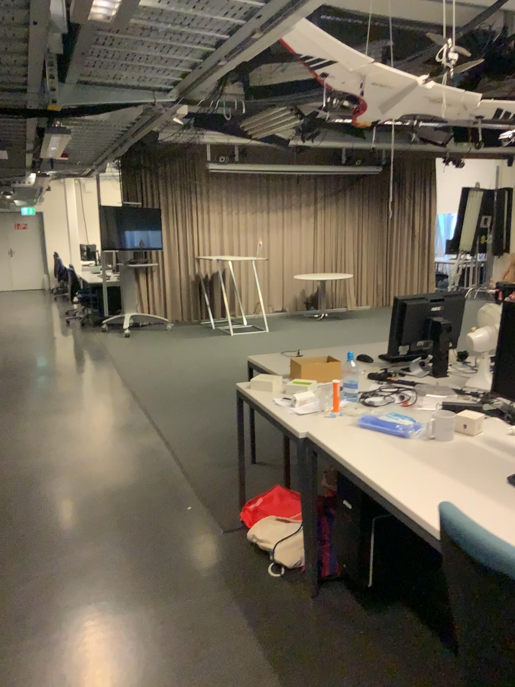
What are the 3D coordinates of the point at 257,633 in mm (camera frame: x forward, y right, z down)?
(2221, 4, 1153)

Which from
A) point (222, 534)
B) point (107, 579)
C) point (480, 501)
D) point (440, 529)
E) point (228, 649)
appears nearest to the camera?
point (440, 529)

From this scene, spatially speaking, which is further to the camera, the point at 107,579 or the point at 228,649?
the point at 107,579

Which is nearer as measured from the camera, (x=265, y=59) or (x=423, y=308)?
(x=265, y=59)

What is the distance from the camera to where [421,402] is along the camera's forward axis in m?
2.61

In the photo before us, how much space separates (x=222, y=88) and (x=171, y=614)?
222 cm

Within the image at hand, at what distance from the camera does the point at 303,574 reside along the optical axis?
2.49 meters

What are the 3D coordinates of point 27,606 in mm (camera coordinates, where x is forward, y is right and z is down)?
(2373, -952, 1121)

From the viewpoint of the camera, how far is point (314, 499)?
2328 mm

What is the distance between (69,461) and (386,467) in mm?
2561

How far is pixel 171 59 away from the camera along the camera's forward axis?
2094mm

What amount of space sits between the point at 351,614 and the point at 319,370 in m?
1.24

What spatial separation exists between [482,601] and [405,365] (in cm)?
202

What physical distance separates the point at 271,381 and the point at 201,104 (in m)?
1.41

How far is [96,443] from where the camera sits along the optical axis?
13.7 ft

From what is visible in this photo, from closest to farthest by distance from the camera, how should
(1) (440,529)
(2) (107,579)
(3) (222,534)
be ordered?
(1) (440,529)
(2) (107,579)
(3) (222,534)

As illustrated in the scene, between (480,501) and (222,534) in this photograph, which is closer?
(480,501)

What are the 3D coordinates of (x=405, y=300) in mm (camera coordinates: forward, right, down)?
(3119, 810, -193)

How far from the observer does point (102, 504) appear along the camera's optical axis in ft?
10.6

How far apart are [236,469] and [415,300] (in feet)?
4.76

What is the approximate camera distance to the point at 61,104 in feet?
8.47

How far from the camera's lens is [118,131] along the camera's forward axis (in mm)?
3727

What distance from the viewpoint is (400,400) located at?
2646 mm
